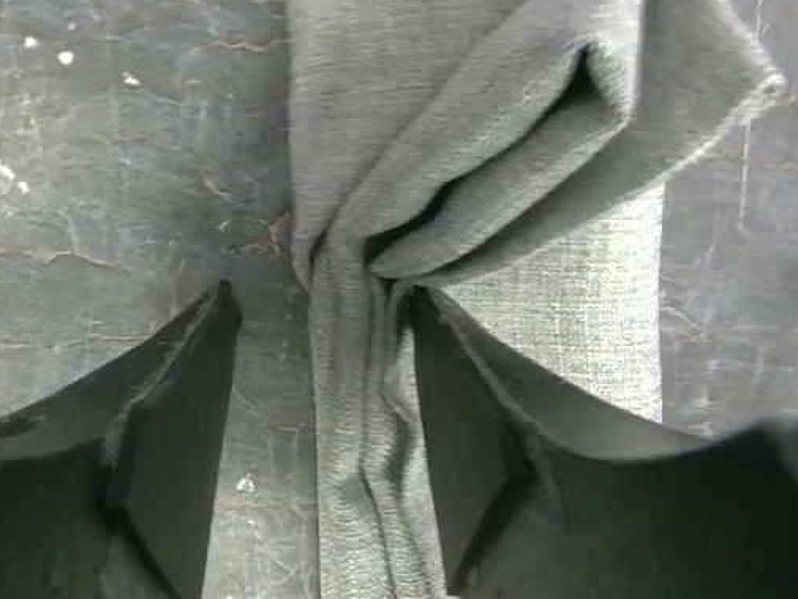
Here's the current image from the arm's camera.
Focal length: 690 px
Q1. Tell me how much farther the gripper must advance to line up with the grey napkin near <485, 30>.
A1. About 27 mm.

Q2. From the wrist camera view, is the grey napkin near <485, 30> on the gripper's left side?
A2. No.

